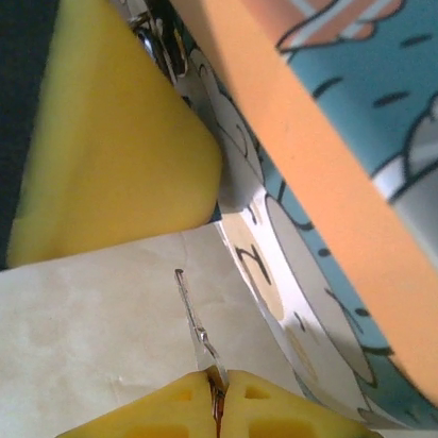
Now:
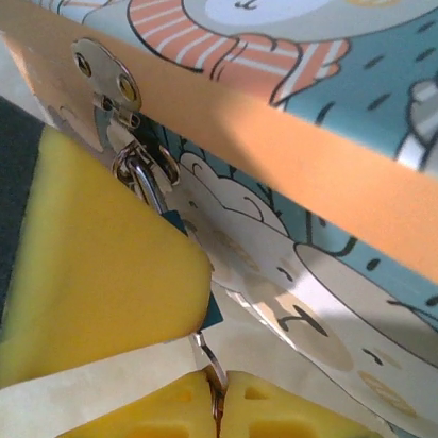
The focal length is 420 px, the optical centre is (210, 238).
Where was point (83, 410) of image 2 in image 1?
[59, 271]
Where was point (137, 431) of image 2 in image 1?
on the gripper
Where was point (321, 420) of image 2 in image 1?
on the gripper
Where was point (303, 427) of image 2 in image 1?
on the gripper
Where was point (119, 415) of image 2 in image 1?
on the gripper
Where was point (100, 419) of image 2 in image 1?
on the gripper
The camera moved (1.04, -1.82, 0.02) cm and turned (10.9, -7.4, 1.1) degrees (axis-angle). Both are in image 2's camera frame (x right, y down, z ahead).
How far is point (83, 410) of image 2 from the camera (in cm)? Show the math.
Same point in image 1: (59, 271)
Lens distortion: small
Corrected for the turn = (59, 271) rotated by (-10.9, 7.4, -1.1) degrees = (115, 353)
Shift in y = 353 - 410 = -57 px
Pixels from centre = 353 - 238 = 115 px
Depth = (focal length · move down - pixels from centre · move ahead) / shift = (420 · (-1.82) - 115 · 0.02) / (-57) = (-764.4 - 2.3) / (-57) = -766.7 / (-57) = 13.5 cm
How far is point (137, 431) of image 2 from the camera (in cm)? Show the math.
Same point in image 1: it moves with the camera, so can't triangulate
Depth by eye ≈ 7.1 cm
